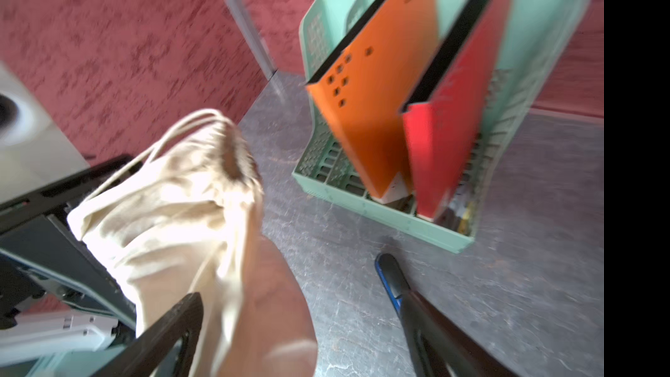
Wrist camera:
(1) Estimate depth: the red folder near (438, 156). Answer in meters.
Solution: Roughly 0.226 metres.
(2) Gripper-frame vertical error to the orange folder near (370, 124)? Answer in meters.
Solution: Shift 0.029 metres up to line up.
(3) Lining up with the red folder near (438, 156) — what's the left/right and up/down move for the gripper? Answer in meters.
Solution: Jog 0.148 metres to the right and 0.012 metres up.
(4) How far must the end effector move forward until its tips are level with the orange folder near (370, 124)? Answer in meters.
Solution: 0.221 metres from the fingertips.
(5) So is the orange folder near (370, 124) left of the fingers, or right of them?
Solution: Confirmed: right.
